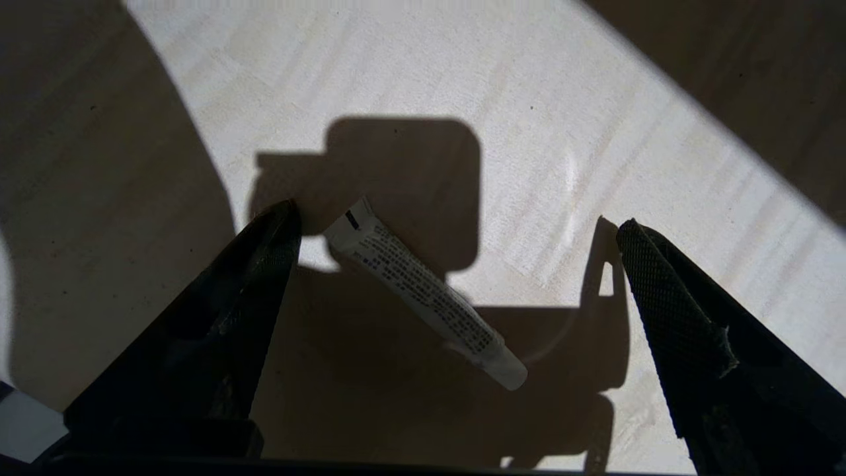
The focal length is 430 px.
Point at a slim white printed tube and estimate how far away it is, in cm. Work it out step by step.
Position in the image: (359, 237)
Opposite edges: (342, 215), (512, 389)
Apparent size = sqrt((512 - 342)**2 + (389 - 215)**2) = 243 px
Physical size ~ 8.0 cm
Distance from the camera = focal length * physical size / apparent size = 430 * 8.0 / 243 = 14.2 cm
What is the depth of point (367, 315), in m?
0.14
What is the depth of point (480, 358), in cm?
13.9
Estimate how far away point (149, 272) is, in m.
0.13
